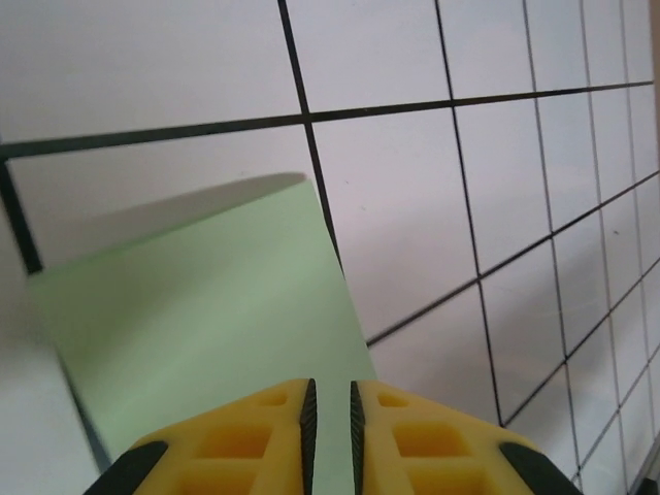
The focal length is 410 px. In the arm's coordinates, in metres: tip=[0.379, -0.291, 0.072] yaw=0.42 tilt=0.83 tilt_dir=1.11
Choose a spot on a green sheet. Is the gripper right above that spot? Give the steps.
Green sheet: at (170, 325)
Where the gripper would land: (221, 354)
Error right in the picture ~ -0.017 m
Error up in the picture ~ 0.011 m
Picture right, in the arm's axes = (cos(yaw), sin(yaw)) = (cos(0.42), sin(0.42)) = (0.913, 0.408)
Picture up, in the arm's axes = (-sin(yaw), cos(yaw)) = (-0.408, 0.913)
Move = error right * picture right + error up * picture up = -0.017 * (0.913, 0.408) + 0.011 * (-0.408, 0.913) = (-0.020, 0.003) m
New position = tip + move = (0.379, -0.291) + (-0.020, 0.003) = (0.359, -0.288) m
Distance to move = sqrt((-0.020)**2 + 0.003**2) = 0.02022 m
Lined up (within 0.02 m)? 0.02022 >= 0.02, so no
